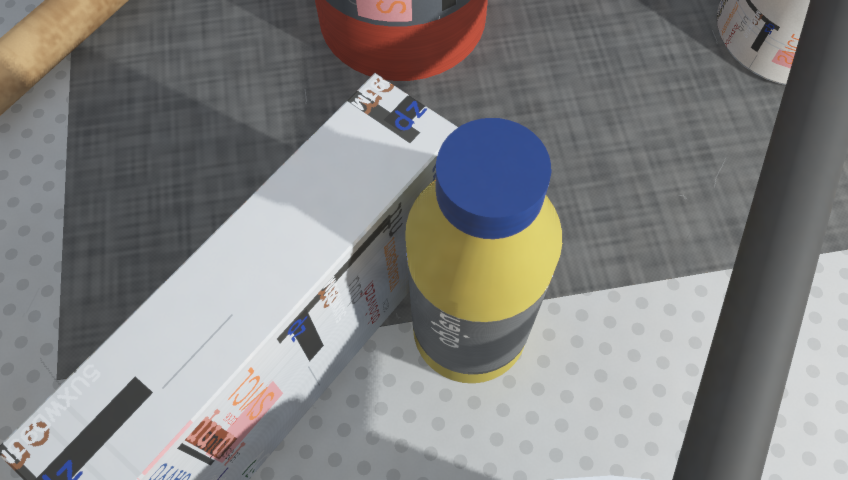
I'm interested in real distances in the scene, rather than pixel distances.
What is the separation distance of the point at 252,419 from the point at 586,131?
206 millimetres

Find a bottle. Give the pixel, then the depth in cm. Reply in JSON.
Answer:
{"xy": [481, 250], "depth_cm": 20.1}

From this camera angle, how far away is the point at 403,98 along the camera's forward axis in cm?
25.1

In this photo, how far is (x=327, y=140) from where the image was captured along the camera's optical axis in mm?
245

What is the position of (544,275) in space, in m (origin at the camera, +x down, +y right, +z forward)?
(0.011, 0.036, 0.217)

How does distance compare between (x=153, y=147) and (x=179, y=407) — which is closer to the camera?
(x=179, y=407)

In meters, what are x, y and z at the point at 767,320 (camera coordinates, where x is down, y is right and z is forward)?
(0.022, 0.096, 0.203)

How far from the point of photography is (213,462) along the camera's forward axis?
240mm

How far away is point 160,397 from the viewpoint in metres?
0.209

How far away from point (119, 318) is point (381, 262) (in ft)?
0.429

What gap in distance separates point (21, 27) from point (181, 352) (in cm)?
22.8

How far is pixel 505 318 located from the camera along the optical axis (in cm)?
22.9

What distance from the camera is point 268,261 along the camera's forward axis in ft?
0.742

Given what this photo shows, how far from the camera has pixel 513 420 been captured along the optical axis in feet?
0.969

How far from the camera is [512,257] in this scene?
20.4 cm

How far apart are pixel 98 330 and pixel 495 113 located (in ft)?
0.678

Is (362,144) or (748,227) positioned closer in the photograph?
(748,227)

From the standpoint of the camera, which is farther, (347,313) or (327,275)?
(347,313)
